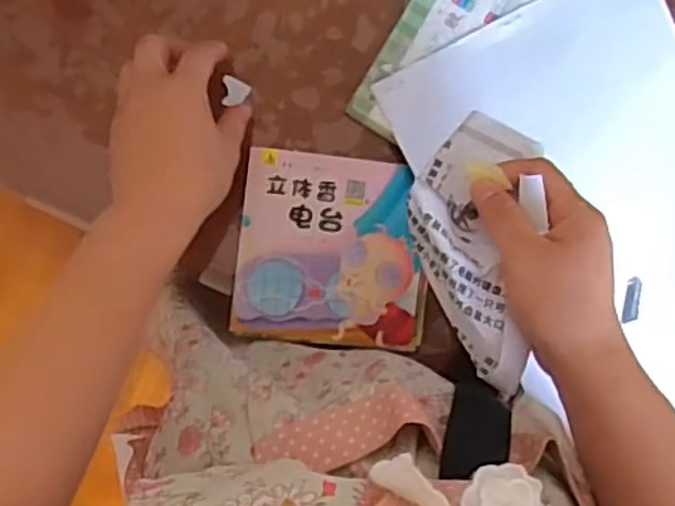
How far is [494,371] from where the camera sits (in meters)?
0.407

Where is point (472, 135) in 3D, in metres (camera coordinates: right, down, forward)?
(0.080, -0.070, 0.437)

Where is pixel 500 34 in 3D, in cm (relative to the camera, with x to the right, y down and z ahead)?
(11.4, -15.2, 51.4)

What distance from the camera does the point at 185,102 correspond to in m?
0.429

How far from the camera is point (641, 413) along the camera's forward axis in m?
0.361

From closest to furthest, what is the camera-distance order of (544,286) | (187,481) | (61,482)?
(187,481), (61,482), (544,286)

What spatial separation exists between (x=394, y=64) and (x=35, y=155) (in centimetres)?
25.8

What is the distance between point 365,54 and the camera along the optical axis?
1.735 feet

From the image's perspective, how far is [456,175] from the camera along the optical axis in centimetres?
43.9

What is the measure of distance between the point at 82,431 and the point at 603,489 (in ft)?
0.859

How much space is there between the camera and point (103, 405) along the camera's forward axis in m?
0.374

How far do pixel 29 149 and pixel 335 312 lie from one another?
0.243 meters

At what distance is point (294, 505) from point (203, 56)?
30.1 centimetres

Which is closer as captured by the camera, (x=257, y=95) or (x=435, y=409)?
(x=435, y=409)

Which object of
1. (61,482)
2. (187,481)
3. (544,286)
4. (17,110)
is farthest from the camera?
(17,110)

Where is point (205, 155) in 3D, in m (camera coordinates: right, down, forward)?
(-0.076, -0.056, 0.423)

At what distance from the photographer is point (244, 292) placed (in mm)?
514

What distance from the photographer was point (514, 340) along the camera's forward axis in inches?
15.78

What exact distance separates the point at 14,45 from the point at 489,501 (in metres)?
0.447

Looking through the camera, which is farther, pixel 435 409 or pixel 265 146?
pixel 265 146

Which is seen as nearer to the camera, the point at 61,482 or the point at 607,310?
the point at 61,482

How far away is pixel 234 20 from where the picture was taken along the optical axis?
1.710ft

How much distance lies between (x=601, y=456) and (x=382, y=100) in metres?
0.270
